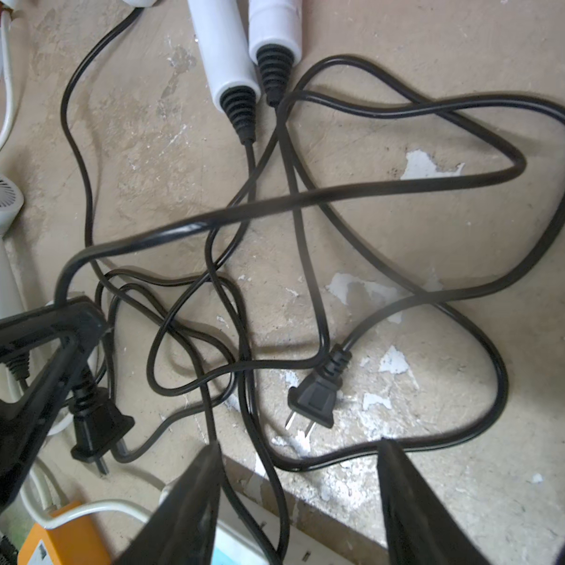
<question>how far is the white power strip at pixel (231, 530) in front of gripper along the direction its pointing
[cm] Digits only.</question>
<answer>3.6</answer>
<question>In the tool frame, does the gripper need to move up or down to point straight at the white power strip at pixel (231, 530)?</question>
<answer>down</answer>
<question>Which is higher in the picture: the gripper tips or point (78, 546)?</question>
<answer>the gripper tips</answer>
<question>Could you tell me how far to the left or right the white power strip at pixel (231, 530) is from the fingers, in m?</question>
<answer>left 0.037</answer>
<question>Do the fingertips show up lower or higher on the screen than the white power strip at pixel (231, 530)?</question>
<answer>higher</answer>
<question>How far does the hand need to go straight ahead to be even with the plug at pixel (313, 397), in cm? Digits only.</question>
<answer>7.0</answer>
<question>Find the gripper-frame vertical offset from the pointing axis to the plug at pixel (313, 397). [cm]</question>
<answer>down 4.5</answer>
